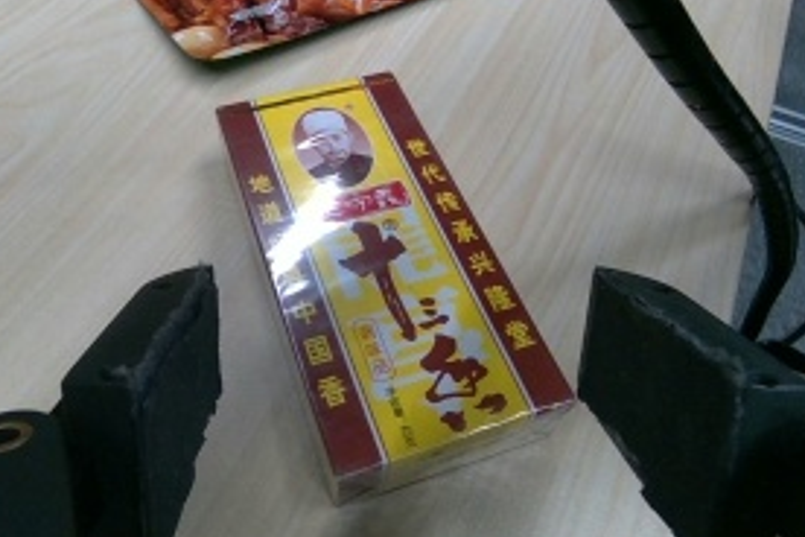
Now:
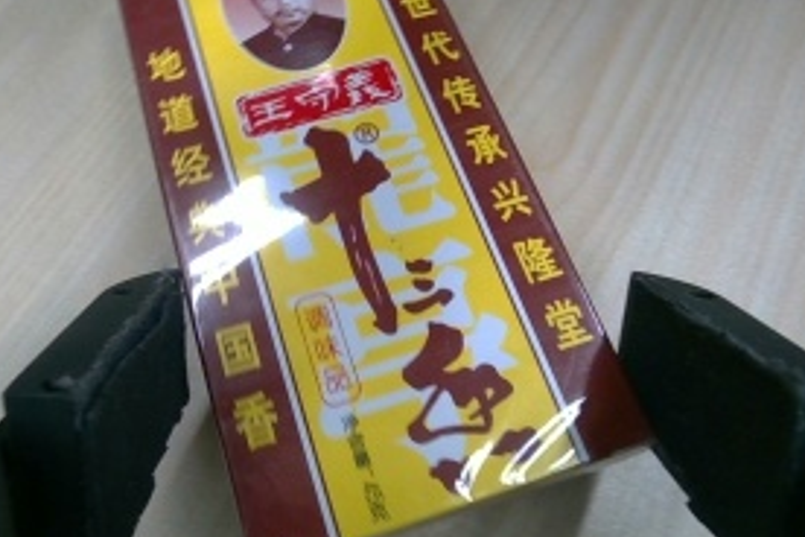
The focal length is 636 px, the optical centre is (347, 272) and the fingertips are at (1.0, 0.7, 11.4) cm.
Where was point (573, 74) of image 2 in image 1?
[518, 190]
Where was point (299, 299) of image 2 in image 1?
[354, 321]
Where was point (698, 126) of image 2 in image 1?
[602, 227]
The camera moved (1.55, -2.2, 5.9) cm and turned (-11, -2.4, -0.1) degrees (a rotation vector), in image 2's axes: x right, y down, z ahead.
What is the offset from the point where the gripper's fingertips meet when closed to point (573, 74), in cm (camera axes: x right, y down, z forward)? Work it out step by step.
Match in image 1: (518, 190)
Lens distortion: small, but the parallax is too slight for a reliable depth
Estimated depth ≈ 14.1 cm
Right of the camera = (x − centre x) × depth ÷ focal length = (573 − 347) × 14.1 ÷ 636 = 5.0 cm
Down from the camera = (y − centre y) × depth ÷ focal length = (74 − 272) × 14.1 ÷ 636 = -4.4 cm
Offset = (right, down, depth) − fingertips = (5.0, -4.4, 14.1) − (1.0, 0.7, 11.4) = (4.0, -5.1, 2.7) cm
Is that point where the fingertips would close? no
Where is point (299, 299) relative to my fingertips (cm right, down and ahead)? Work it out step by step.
Match in image 1: (354, 321)
Lens distortion: small
With the camera's turn undone = (354, 321) rotated by (11, 2.4, 0.1) degrees = (381, 198)
Shift in y = 198 − 299 = -101 px
Pixels from centre = 198 − 272 = -74 px
Depth = (focal length × move down − pixels from centre × move ahead) ÷ shift = (636 × (-2.2) − (-74) × 5.9) ÷ (-101) = (-1399.2 − (-436.6)) ÷ (-101) = -962.6 ÷ (-101) = 9.5 cm
Right of the camera = (x − centre x) × depth ÷ focal length = (299 − 347) × 9.5 ÷ 636 = -0.7 cm
Down from the camera = (y − centre y) × depth ÷ focal length = (299 − 272) × 9.5 ÷ 636 = 0.4 cm
Offset = (right, down, depth) − fingertips = (-0.7, 0.4, 9.5) − (1.0, 0.7, 11.4) = (-1.7, -0.3, -1.9) cm
Is that point where the fingertips would close? yes
